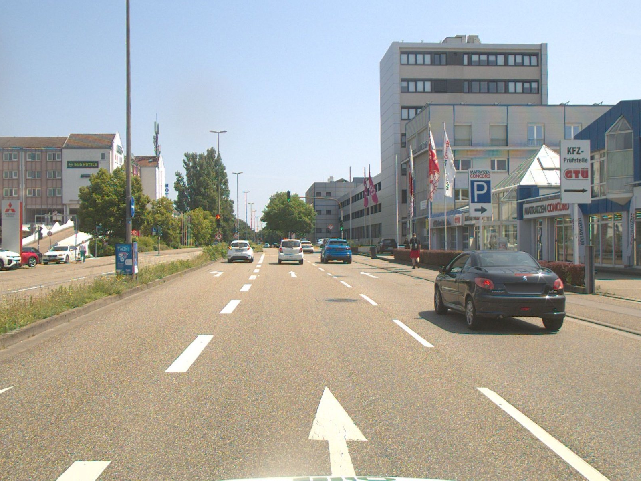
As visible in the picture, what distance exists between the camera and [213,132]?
180 ft

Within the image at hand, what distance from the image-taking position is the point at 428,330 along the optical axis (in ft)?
37.4

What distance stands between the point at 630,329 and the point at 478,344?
11.3ft

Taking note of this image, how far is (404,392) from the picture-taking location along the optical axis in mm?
6605

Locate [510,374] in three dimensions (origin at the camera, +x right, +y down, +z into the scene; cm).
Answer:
(223, 149, 763)

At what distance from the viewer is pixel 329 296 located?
1793 centimetres

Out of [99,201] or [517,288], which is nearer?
[517,288]

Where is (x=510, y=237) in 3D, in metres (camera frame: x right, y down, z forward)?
(12.35, -0.18, 42.20)

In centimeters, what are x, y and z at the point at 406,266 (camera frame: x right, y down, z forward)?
(481, 140, 3640)

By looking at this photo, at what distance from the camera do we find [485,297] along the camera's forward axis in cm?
1106

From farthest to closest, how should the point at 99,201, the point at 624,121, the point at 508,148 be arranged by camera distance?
the point at 99,201 → the point at 508,148 → the point at 624,121

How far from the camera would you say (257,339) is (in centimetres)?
1000

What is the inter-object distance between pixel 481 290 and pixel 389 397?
4.99 metres

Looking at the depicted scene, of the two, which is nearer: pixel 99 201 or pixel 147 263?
pixel 147 263

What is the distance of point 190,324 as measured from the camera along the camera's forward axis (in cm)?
1180

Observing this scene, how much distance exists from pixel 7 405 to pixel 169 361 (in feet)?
8.09

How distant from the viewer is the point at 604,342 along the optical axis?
10.1m

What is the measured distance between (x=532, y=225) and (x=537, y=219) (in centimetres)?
50

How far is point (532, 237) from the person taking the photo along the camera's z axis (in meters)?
40.1

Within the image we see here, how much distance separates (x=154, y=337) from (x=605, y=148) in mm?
25410

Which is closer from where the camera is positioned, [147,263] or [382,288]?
[382,288]

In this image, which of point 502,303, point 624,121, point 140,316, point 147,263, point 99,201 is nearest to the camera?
point 502,303

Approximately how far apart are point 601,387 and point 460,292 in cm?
556
